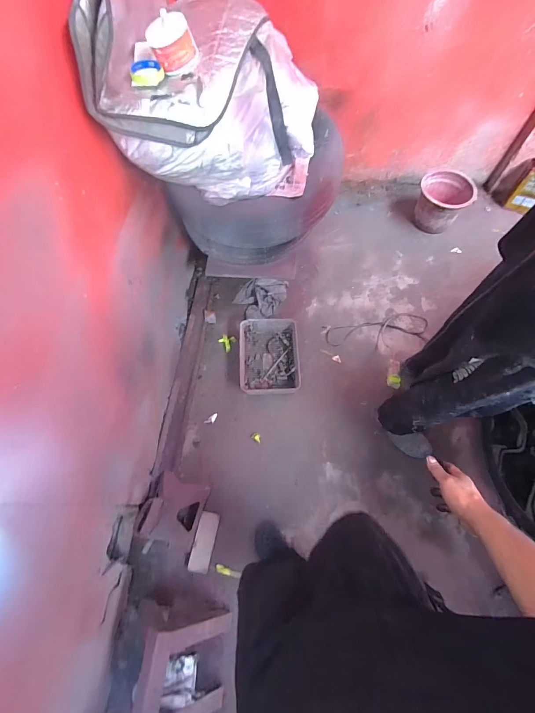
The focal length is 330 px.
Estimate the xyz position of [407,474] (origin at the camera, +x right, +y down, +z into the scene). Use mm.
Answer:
(546, 460, 1281)

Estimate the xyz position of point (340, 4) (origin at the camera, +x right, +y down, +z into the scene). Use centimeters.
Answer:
(28.6, -137.6, 128.4)

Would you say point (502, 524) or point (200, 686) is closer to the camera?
point (502, 524)

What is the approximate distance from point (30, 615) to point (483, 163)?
8.272 ft

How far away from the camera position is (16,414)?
65.2cm

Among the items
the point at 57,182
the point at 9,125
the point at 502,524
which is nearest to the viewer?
the point at 502,524

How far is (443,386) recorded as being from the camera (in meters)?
0.94

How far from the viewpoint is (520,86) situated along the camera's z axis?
56.42 inches

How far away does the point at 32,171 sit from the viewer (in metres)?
0.67

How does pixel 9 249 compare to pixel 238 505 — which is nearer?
pixel 9 249

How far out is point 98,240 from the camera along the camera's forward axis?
2.954 feet

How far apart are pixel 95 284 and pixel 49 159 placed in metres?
0.30

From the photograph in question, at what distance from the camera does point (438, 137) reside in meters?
1.67

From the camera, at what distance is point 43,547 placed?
2.441 feet

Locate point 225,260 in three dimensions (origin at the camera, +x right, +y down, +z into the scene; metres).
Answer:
(-0.171, -0.388, 1.327)

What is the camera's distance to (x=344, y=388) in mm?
1485

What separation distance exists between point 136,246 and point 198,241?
10.56 inches

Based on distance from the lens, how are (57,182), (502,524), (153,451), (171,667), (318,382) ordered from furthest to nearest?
(318,382)
(153,451)
(171,667)
(57,182)
(502,524)

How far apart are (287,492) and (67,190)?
1.22 m

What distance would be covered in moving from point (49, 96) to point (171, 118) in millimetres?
249

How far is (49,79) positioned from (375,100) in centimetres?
146.0

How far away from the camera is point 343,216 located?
5.891ft

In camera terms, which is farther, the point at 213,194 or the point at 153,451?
the point at 153,451
